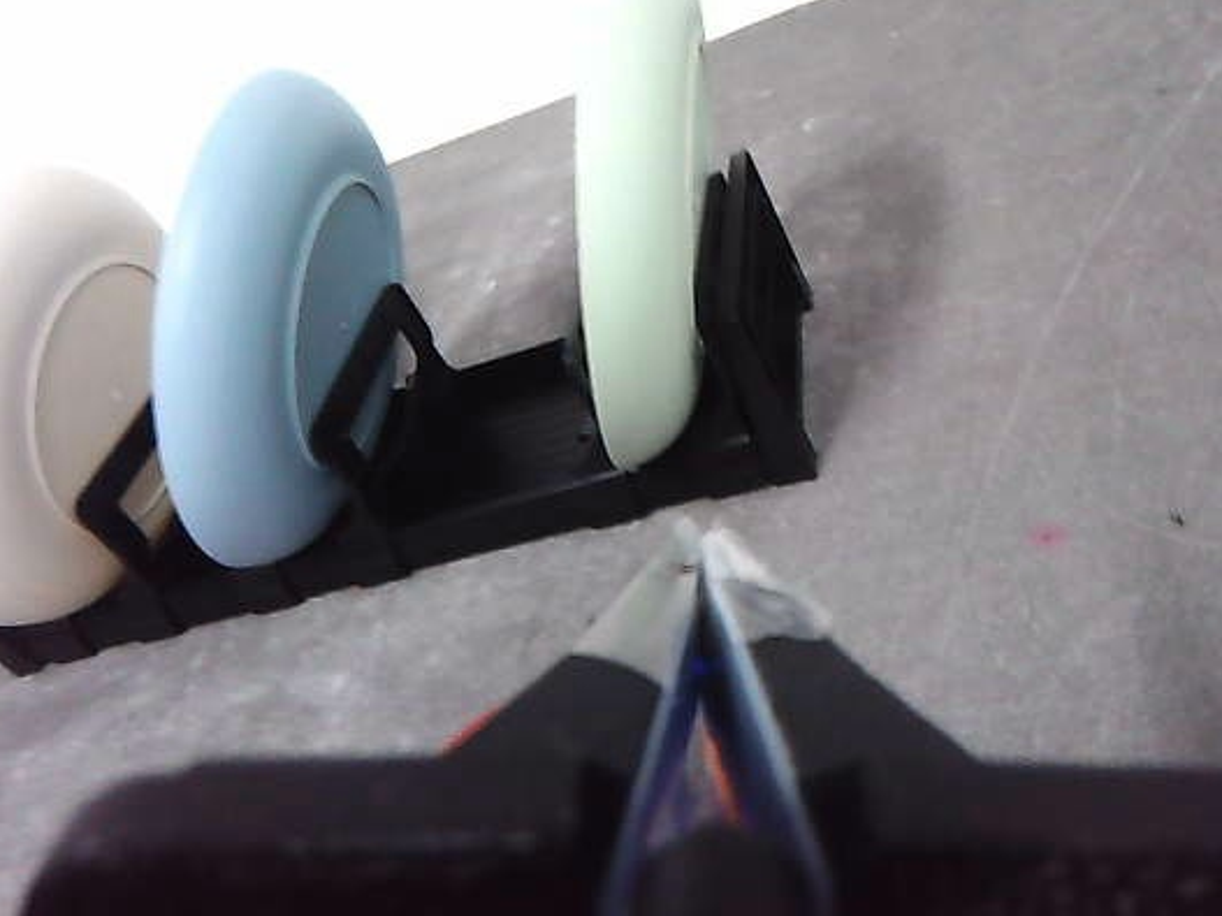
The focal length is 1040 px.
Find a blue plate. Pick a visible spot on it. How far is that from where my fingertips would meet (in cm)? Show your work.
Where the fingertips would meet: at (701, 558), depth ~ 13.4 cm
Blue plate: at (284, 242), depth ~ 36.2 cm
Ahead = object depth - fingertip depth = 36.2 - 13.4 = 22.8 cm
Right of the fingertips ~ -14.4 cm
Down from the fingertips ~ -6.5 cm
Total distance = sqrt(ahead**2 + right**2 + down**2) = sqrt(22.8**2 + (-14.4)**2 + (-6.5)**2) = 27.7 cm
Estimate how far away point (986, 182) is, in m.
0.482
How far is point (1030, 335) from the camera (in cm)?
39.3
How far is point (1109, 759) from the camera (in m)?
0.266
